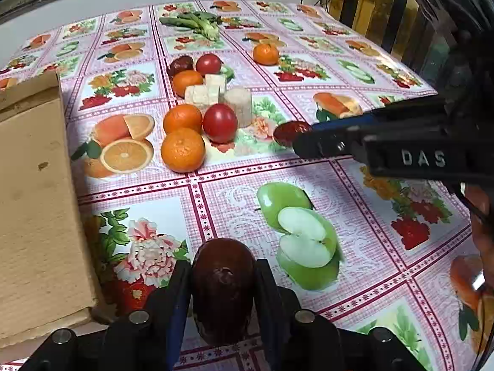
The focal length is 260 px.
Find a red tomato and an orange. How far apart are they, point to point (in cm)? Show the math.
Red tomato: at (220, 123), depth ≈ 20.5 cm
Orange: at (185, 116), depth ≈ 20.2 cm
Offset across the image ≈ 2.9 cm
Depth offset = 20.5 - 20.2 = 0.3 cm
Total distance = √(offset across the image² + depth offset²) = √(2.9² + 0.3²) = 2.9 cm
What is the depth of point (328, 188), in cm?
19.8
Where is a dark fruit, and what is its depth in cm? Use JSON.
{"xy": [223, 271], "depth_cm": 10.1}
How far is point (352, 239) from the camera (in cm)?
16.9
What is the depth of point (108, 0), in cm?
92.5
